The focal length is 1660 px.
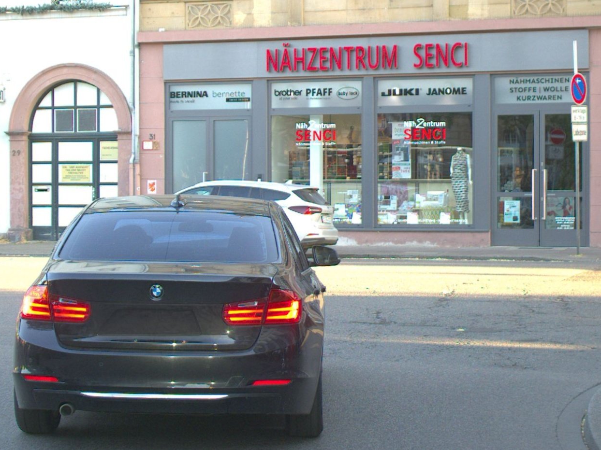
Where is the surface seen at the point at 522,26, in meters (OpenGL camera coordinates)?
(4.49, 3.98, -33.52)

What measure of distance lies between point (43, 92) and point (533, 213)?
11494 mm

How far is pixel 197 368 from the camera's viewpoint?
870 centimetres

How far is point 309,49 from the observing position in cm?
3517

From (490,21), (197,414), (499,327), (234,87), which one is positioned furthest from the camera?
(234,87)

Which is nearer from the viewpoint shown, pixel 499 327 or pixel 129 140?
pixel 499 327

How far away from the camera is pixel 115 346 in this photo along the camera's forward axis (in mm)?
8815

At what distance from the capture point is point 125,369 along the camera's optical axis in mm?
8697

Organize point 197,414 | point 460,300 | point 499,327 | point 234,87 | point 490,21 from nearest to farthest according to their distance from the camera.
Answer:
point 197,414, point 499,327, point 460,300, point 490,21, point 234,87

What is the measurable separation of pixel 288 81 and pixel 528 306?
17309mm

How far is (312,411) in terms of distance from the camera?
8814 millimetres

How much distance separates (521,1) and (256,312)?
1018 inches

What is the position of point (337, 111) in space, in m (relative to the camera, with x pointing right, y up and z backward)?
(0.79, 2.38, -35.10)

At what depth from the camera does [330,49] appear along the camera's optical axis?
34.9m

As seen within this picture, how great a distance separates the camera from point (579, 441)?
32.9 ft

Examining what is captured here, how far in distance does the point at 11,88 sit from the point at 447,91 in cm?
1001

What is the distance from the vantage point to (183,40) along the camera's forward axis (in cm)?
3604

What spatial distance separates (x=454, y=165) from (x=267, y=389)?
2910 cm

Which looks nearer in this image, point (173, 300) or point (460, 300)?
point (173, 300)

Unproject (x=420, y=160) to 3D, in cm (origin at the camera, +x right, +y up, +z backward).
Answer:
(255, 138, -3526)

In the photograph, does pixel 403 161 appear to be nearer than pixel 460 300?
No

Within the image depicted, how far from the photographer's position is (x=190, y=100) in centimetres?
3649

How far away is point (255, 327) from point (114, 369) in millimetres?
776
